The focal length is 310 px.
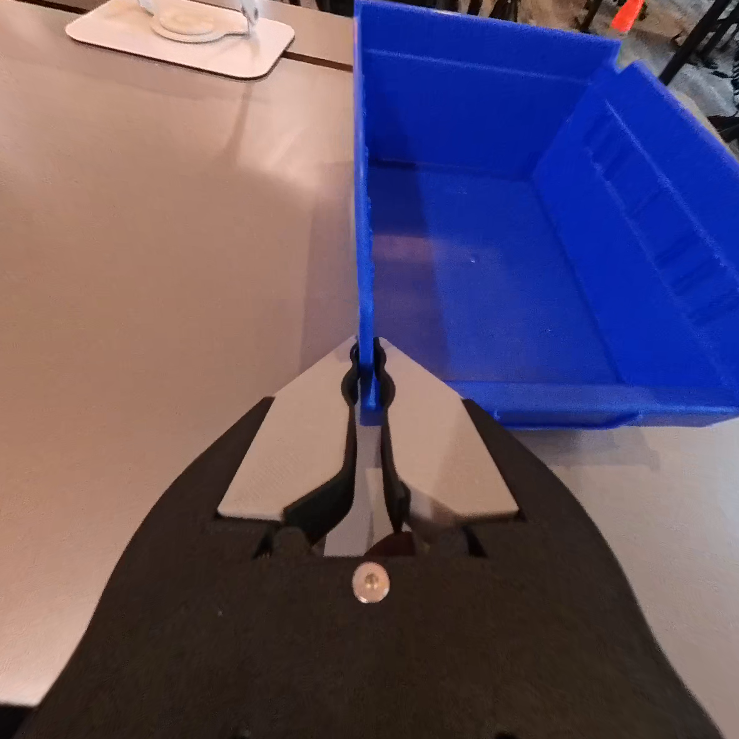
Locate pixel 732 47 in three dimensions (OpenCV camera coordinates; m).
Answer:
(3.710, -3.285, 3.167)

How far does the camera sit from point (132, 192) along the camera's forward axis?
0.251m

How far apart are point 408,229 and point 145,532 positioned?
264 millimetres

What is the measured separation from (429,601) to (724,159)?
0.274 metres

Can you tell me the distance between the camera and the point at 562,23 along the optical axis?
3.047 m

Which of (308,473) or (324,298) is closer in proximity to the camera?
(308,473)

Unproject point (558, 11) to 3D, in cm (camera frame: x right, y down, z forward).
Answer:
(195.8, -371.5, 321.6)

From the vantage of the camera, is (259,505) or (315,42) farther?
(315,42)

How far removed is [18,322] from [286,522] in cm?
24.2

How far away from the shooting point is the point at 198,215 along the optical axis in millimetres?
248

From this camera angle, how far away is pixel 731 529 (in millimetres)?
184

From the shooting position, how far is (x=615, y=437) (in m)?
0.202

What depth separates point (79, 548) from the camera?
5.63 inches

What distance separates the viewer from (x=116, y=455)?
16.2cm

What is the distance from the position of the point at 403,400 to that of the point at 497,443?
0.029 metres

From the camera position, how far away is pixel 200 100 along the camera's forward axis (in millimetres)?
323

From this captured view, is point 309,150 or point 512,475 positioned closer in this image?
point 512,475
